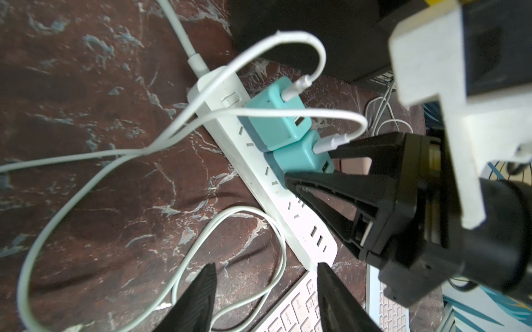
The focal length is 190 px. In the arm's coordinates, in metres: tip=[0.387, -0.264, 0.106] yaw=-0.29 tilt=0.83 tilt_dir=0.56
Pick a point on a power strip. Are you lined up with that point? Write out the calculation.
Power strip: pixel (288, 218)
Where the gripper would land, going straight down: (208, 237)
Error right in the image ≈ 0.073 m
Error up in the image ≈ 0.011 m
Image right, in the arm's axes = (cos(yaw), sin(yaw)) = (cos(-0.29), sin(-0.29)) = (0.958, -0.286)
Image up, in the arm's axes = (-sin(yaw), cos(yaw)) = (0.286, 0.958)
Move = error right · image right + error up · image up = 0.073 · (0.958, -0.286) + 0.011 · (0.286, 0.958) = (0.073, -0.010) m
New position = tip + move = (0.387, -0.264) + (0.073, -0.010) = (0.460, -0.274) m
Length of the move = √(0.073² + (-0.010)²) = 0.074 m
Lined up (within 0.02 m)? 0.074 ≥ 0.02, so no
